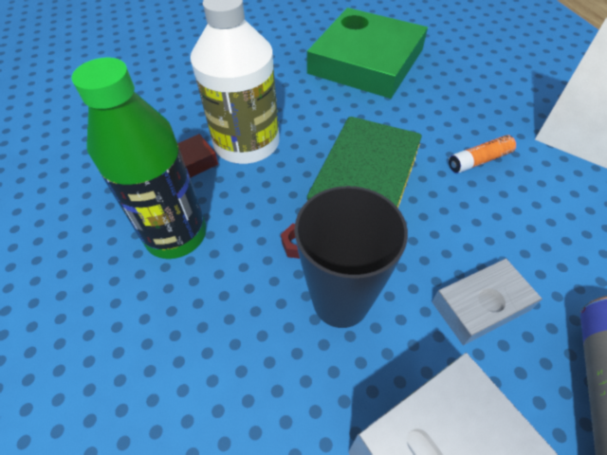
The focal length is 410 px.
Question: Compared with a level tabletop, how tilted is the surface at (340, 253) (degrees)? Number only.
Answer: 83

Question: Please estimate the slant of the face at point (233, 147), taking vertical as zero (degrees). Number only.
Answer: 0

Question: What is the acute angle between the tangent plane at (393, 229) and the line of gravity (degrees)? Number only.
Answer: 5

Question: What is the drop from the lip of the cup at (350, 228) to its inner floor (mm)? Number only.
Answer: 95

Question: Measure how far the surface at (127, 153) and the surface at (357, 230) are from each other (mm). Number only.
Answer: 156

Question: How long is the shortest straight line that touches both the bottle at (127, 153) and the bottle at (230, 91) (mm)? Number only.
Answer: 67

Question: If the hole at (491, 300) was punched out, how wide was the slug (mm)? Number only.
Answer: 19

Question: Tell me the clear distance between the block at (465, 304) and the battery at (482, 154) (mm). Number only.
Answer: 103

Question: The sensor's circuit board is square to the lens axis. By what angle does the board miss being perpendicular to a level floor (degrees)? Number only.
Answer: 54

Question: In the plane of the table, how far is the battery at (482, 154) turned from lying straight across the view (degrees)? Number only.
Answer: 25

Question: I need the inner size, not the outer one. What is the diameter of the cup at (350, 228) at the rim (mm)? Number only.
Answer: 62

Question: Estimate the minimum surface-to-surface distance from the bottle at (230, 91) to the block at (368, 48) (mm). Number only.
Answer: 96

